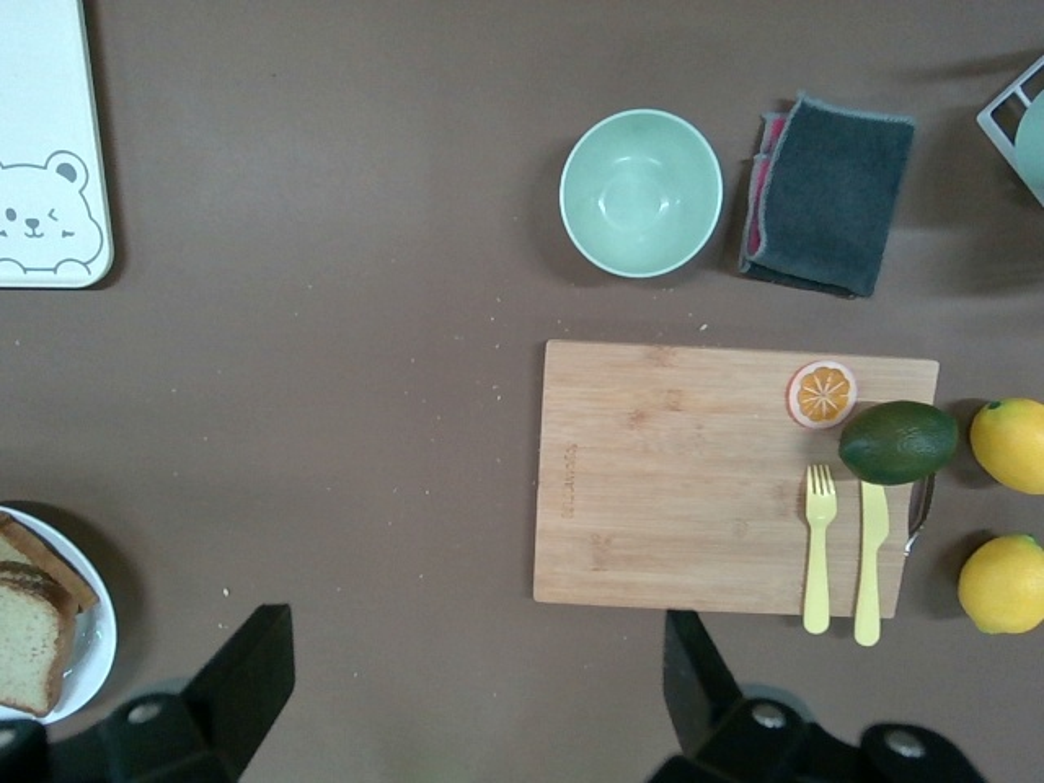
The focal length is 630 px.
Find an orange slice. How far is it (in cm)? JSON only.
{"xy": [821, 392], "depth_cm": 52.1}
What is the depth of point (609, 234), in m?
0.502
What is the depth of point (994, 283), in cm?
51.8
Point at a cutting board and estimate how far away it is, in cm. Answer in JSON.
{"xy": [676, 455], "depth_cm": 54.0}
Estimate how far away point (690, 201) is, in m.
0.480
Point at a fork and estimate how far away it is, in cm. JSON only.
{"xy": [821, 498], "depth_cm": 53.3}
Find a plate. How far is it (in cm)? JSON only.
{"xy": [88, 669], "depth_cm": 58.7}
